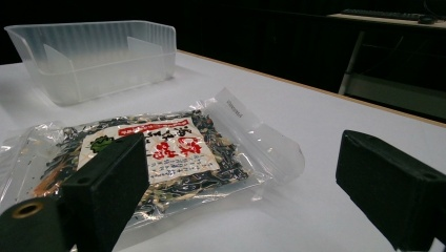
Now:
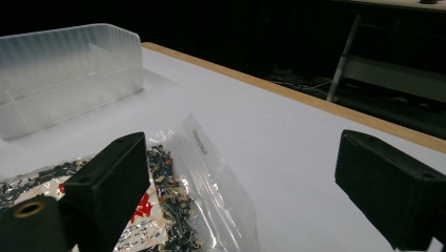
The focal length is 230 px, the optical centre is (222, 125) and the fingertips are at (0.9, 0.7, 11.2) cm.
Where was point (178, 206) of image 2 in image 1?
[223, 148]
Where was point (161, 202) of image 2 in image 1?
[208, 145]
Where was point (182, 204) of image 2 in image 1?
[226, 147]
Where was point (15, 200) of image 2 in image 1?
[82, 139]
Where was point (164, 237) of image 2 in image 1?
[216, 166]
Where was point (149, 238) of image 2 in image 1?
[204, 166]
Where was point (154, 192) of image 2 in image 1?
[201, 138]
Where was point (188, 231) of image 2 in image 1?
[236, 163]
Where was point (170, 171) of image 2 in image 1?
[212, 127]
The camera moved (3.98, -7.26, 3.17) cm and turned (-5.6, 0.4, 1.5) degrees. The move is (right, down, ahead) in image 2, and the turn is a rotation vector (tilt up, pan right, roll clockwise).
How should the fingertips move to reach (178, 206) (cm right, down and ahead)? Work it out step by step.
Same point in image 1: (223, 148)
Lens distortion: small
With the camera's turn undone = (223, 148) rotated by (5.6, -0.4, -1.5) degrees = (222, 125)
Parallax in y = 125 − 206 = -81 px
Pixels from centre = 125 − 125 = 0 px
Depth = (focal length × move down − pixels from centre × move ahead) ÷ parallax = (230 × (-7.26) − 0 × 3.17) ÷ (-81) = (-1669.8 − 0) ÷ (-81) = -1669.8 ÷ (-81) = 20.6 cm
Right of the camera = (x − centre x) × depth ÷ focal length = (178 − 222) × 20.6 ÷ 230 = -3.9 cm
Down from the camera = (y − centre y) × depth ÷ focal length = (206 − 125) × 20.6 ÷ 230 = 7.3 cm
Offset = (right, down, depth) − fingertips = (-3.9, 7.3, 20.6) − (0.9, 0.7, 11.2) = (-4.8, 6.6, 9.4) cm
Between the fingers? no
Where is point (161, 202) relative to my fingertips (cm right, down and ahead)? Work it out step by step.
Same point in image 1: (208, 145)
Lens distortion: small
With the camera's turn undone = (208, 145) rotated by (5.6, -0.4, -1.5) degrees = (207, 123)
Parallax in y = 123 − 202 = -79 px
Pixels from centre = 123 − 125 = -2 px
Depth = (focal length × move down − pixels from centre × move ahead) ÷ parallax = (230 × (-7.26) − (-2) × 3.17) ÷ (-79) = (-1669.8 − (-6.34)) ÷ (-79) = -1663.46 ÷ (-79) = 21.1 cm
Right of the camera = (x − centre x) × depth ÷ focal length = (161 − 222) × 21.1 ÷ 230 = -5.6 cm
Down from the camera = (y − centre y) × depth ÷ focal length = (202 − 125) × 21.1 ÷ 230 = 7.1 cm
Offset = (right, down, depth) − fingertips = (-5.6, 7.1, 21.1) − (0.9, 0.7, 11.2) = (-6.5, 6.4, 9.9) cm
Between the fingers? no
